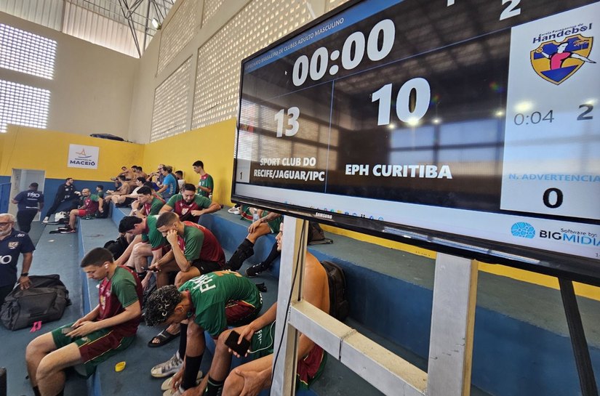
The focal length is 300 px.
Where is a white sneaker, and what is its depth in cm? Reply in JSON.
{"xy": [169, 381], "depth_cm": 189.6}
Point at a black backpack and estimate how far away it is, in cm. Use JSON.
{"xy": [337, 291], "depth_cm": 186.8}
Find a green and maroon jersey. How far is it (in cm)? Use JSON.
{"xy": [220, 298], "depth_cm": 185.8}
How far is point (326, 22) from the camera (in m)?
1.082
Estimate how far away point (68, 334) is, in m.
2.119
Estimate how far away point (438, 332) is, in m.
0.830
